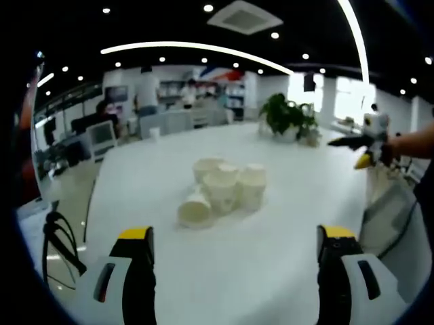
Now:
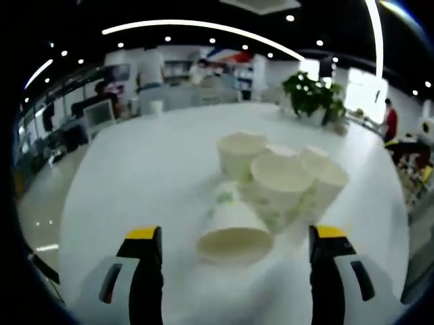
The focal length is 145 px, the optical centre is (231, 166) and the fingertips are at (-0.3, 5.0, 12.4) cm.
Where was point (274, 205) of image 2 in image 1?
[216, 196]
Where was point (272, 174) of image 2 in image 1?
[216, 180]
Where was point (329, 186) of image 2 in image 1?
[252, 186]
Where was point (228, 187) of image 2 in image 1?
[194, 188]
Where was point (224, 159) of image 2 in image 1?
[197, 174]
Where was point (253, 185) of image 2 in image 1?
[205, 186]
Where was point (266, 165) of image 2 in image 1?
[213, 176]
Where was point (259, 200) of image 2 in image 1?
[208, 193]
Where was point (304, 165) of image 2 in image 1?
[237, 175]
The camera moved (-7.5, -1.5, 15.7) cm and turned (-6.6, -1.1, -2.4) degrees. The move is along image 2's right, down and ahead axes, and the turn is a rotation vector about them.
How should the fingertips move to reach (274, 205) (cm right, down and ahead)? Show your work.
Match in image 1: (216, 196)
Lens distortion: small
Corrected for the turn = (216, 196) rotated by (6.6, 1.1, 2.4) degrees = (218, 178)
Parallax in x = 218 - 274 = -56 px
Pixels from centre = 218 - 231 = -13 px
Depth = (focal length * move right - pixels from centre * move ahead) / parallax = (145 * (-7.5) - (-13) * 15.7) / (-56) = (-1087.5 - (-204.1)) / (-56) = -883.4 / (-56) = 15.8 cm
Right of the camera ~ 5.1 cm
Down from the camera ~ 4.6 cm
From the fingertips = (right, down, depth) - fingertips = (5.1, 4.6, 15.8) - (-0.3, 5.0, 12.4) = (5.4, -0.4, 3.4) cm
Between the fingers? no
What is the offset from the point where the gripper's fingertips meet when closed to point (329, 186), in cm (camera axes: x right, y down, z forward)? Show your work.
Match in image 1: (252, 186)
Lens distortion: too large to triangulate
Estimated depth ~ 14.5 cm
Right of the camera ~ 11.9 cm
Down from the camera ~ 2.5 cm
From the fingertips = (right, down, depth) - fingertips = (11.9, 2.5, 14.5) - (-0.3, 5.0, 12.4) = (12.2, -2.5, 2.1) cm
Between the fingers? no
